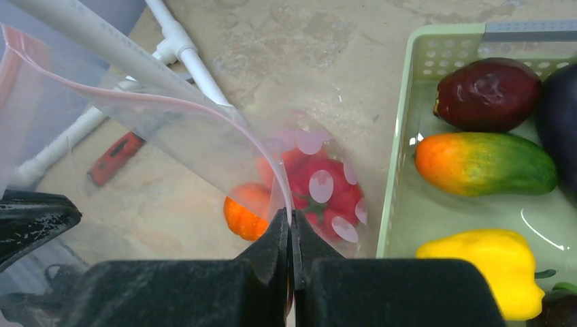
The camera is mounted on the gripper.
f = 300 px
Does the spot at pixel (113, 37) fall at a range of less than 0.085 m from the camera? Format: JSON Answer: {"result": false}
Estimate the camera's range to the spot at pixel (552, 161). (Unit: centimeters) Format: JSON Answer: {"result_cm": 26.4}
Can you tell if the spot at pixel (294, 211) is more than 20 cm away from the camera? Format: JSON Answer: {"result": false}
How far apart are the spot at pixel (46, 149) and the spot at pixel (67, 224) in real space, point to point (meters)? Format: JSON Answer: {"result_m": 0.477}
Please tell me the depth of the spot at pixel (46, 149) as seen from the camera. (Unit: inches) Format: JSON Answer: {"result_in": 19.6}
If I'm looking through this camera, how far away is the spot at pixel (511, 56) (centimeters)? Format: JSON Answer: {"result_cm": 27.6}
